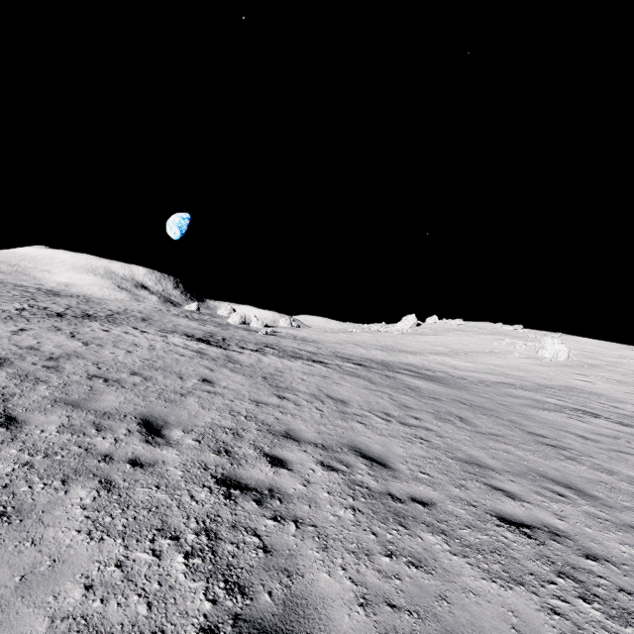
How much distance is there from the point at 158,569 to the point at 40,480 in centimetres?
199

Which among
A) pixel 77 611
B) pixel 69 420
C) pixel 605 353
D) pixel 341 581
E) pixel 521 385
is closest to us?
pixel 77 611

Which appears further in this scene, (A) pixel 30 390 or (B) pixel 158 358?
(B) pixel 158 358

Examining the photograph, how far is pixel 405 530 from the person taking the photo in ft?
13.1

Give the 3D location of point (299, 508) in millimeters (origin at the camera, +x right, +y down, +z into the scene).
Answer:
(-220, 2431, 4020)

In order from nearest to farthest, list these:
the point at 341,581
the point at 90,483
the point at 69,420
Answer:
the point at 341,581 → the point at 90,483 → the point at 69,420

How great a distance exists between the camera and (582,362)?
3350 centimetres

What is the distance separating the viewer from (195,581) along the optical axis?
2.70 meters

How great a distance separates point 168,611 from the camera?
94.3 inches

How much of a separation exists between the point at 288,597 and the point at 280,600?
3.0 inches

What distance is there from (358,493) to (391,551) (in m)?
1.13

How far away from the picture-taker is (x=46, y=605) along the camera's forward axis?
2.27 meters

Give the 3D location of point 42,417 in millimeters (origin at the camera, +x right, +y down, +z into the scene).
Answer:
(-4495, 1644, 5184)

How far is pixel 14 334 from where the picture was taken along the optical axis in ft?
37.2

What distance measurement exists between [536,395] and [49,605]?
22002mm

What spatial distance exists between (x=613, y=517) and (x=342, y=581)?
5.48 metres

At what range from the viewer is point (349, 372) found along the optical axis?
645 inches

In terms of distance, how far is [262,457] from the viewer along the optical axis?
5254 millimetres

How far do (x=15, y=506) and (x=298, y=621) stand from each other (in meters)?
2.96

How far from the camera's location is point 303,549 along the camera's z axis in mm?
3324

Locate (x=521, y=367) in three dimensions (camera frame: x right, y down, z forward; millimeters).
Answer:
(19924, 4872, 30875)

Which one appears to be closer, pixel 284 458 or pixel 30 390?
pixel 284 458
